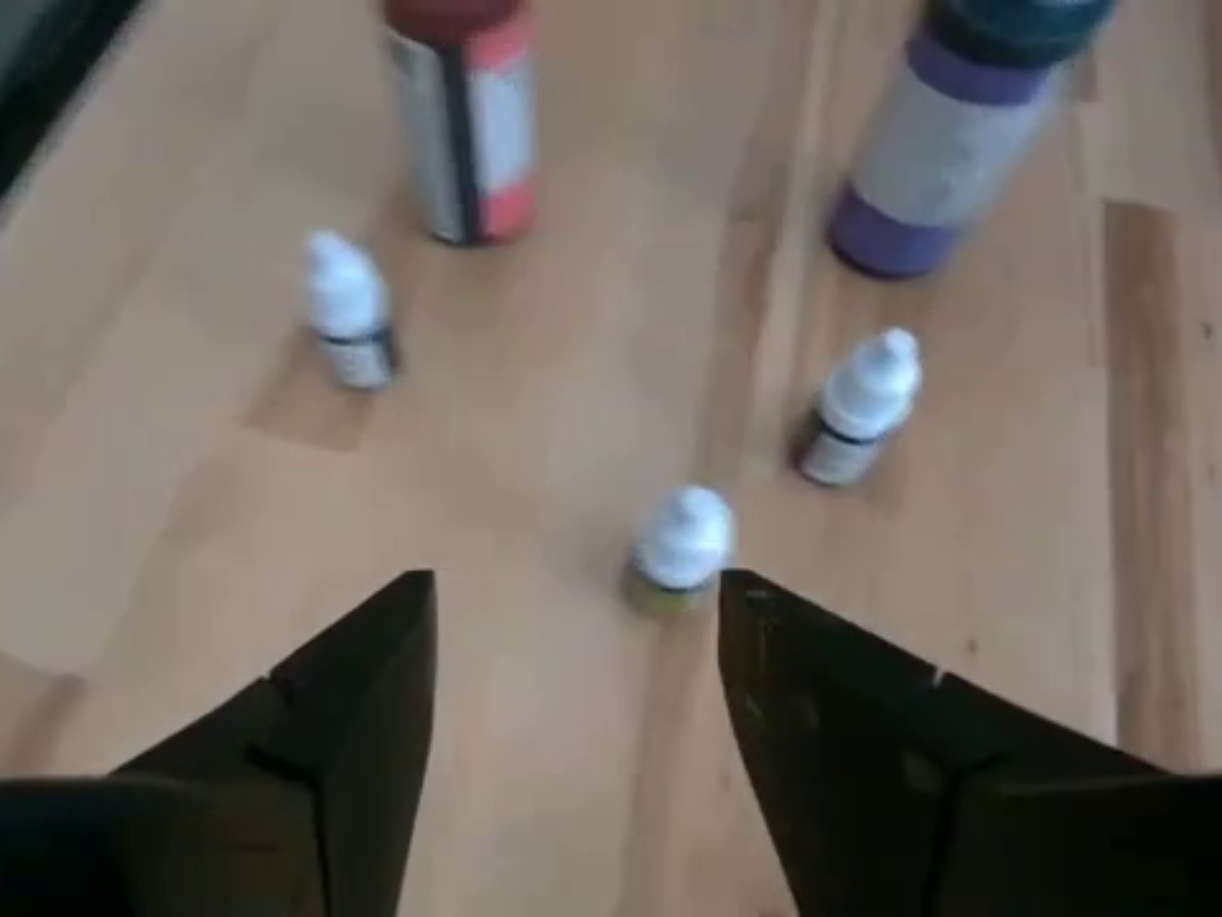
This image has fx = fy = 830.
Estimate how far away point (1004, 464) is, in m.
0.203
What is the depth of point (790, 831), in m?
0.084
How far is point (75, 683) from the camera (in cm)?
18.6
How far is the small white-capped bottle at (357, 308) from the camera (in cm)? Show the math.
Physical span: about 1.8 cm
Edge pixels: (308, 317), (386, 303)
Span in pixels = sqrt((386 - 308)^2 + (317 - 303)^2) = 79 px
Depth = focal length * physical span / span in pixels = 830 * 1.8 / 79 = 18.9 cm
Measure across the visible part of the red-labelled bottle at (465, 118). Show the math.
Physical span: about 3.0 cm
Edge pixels: (408, 125), (532, 112)
Span in pixels = sqrt((532 - 408)^2 + (125 - 112)^2) = 125 px
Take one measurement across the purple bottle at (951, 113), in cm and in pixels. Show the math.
Physical span: about 3.4 cm
Edge pixels: (895, 79), (1019, 155)
Span in pixels = sqrt((1019 - 895)^2 + (155 - 79)^2) = 145 px
